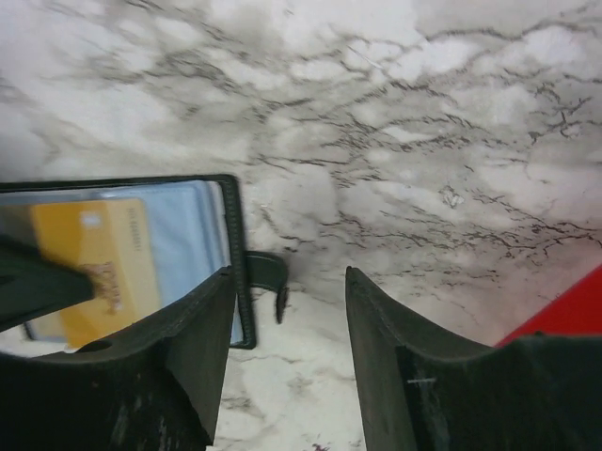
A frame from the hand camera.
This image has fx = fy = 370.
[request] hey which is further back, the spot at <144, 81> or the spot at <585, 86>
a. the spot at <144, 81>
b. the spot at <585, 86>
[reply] a
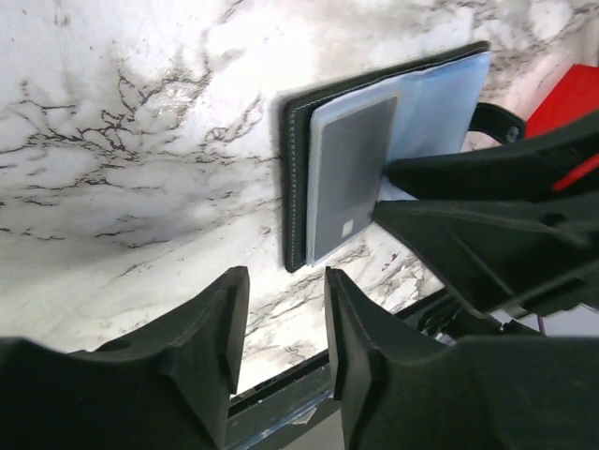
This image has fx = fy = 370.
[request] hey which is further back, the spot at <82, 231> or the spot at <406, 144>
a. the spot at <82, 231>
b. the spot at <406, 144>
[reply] b
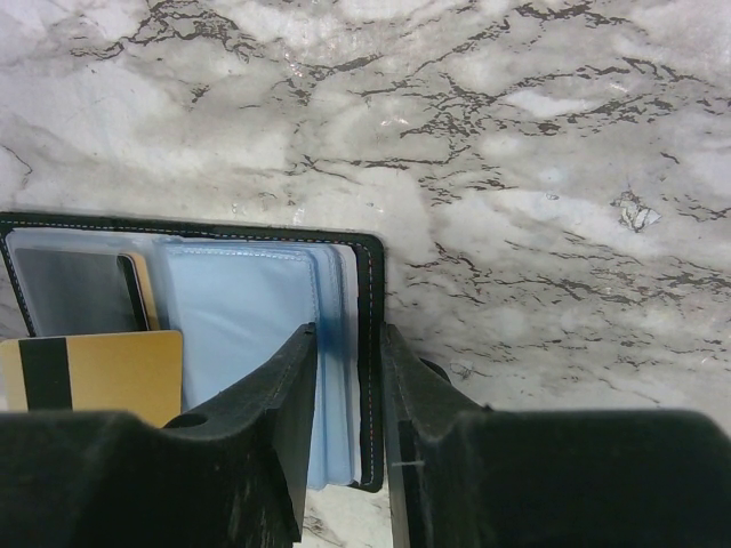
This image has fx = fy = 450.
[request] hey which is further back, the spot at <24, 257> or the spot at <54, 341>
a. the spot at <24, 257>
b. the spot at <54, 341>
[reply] a
